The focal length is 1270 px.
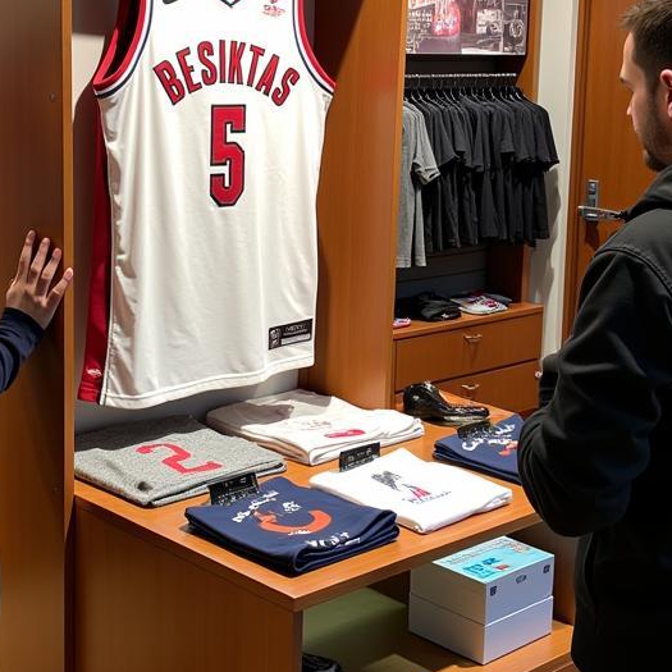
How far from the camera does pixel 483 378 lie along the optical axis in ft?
18.5

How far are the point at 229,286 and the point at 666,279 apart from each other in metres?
1.17

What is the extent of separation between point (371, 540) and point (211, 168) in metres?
0.77

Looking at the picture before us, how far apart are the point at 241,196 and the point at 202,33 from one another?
1.06 ft

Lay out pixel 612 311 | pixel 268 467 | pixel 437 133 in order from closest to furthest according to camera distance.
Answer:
pixel 612 311 < pixel 268 467 < pixel 437 133

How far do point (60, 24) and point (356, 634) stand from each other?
127 centimetres

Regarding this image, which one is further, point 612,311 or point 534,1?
point 534,1

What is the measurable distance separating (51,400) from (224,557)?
447 mm

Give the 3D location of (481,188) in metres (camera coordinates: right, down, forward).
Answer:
(0.63, -0.64, 5.48)

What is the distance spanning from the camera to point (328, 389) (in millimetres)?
2894

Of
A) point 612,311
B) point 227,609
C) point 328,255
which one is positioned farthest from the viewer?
point 328,255

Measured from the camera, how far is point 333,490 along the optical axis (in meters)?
2.31

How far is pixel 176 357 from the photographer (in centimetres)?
241

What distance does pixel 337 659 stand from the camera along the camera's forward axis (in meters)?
2.39

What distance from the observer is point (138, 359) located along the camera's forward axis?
92.2 inches

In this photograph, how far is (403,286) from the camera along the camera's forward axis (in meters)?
5.65

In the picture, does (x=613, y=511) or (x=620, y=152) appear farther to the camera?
(x=620, y=152)

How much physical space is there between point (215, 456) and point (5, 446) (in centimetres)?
40

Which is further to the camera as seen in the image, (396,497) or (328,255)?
(328,255)

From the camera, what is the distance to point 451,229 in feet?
17.6

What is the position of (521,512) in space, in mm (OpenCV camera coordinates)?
(333, 315, 2322)

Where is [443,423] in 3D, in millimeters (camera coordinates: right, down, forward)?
(232, 186, 2776)

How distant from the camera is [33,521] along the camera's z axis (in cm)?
237
